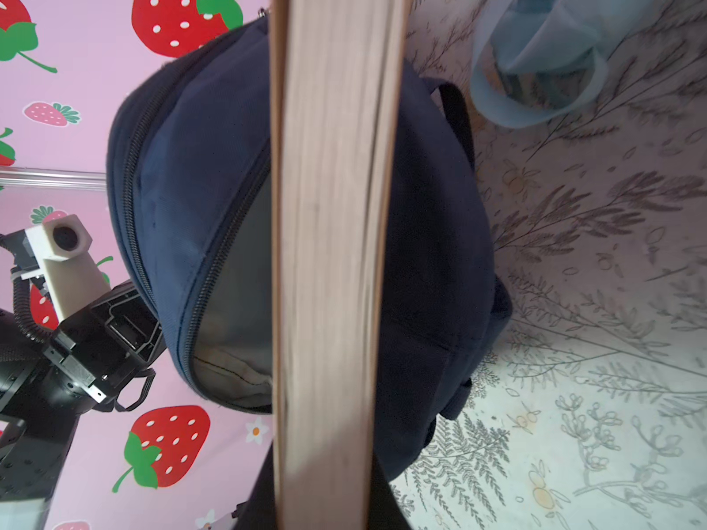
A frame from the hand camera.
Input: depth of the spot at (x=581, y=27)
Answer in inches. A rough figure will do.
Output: Approx. 5 inches.
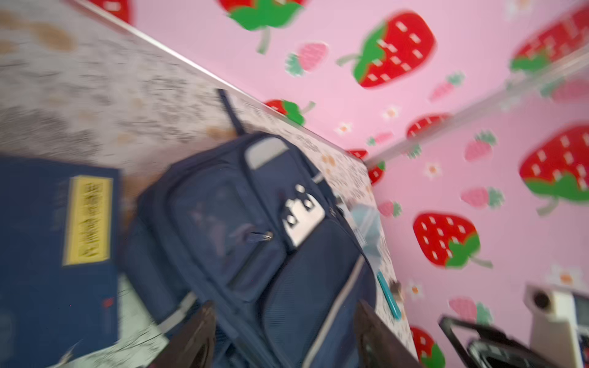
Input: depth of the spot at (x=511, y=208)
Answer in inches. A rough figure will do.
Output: Approx. 23 inches.
